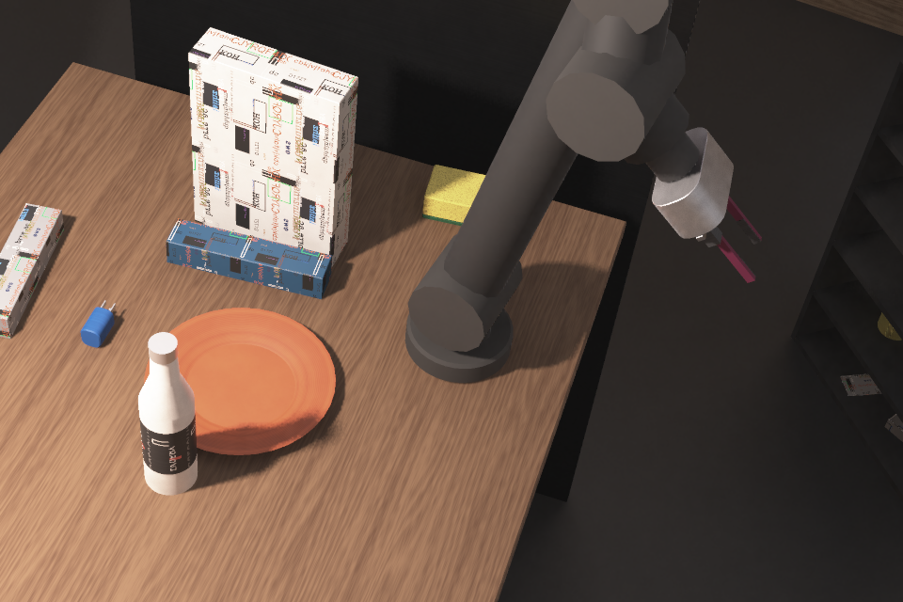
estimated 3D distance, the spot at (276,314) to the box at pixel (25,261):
0.32 m
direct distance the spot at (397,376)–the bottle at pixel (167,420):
0.35 m
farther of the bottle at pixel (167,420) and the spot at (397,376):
the spot at (397,376)
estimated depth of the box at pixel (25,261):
1.91 m
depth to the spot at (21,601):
1.64 m
